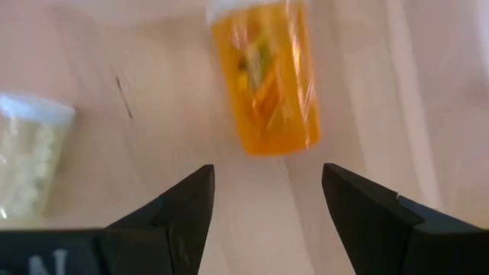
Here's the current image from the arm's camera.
Coming at the orange bottle seen at [266, 80] from the same side as the yellowish bottle seen at [27, 153]: is that the right or left in the camera image?
Answer:
left
If the arm on the image's right takes whichever of the two is further right, which does it take, the yellowish bottle seen at [27, 153] or the orange bottle seen at [266, 80]?
Answer:
the orange bottle
